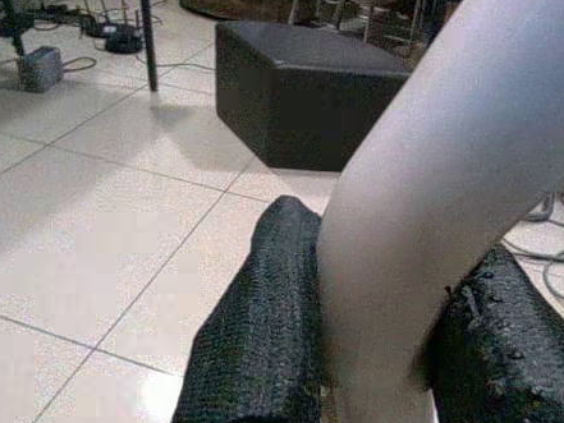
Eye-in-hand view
Taking depth into account, the surface at (438, 234) and the surface at (129, 263) are 1031 mm apart.
A straight line from the surface at (476, 201) to the surface at (399, 247) would be 11 mm long.
The z-distance from the camera to the surface at (123, 286) is 990 mm.
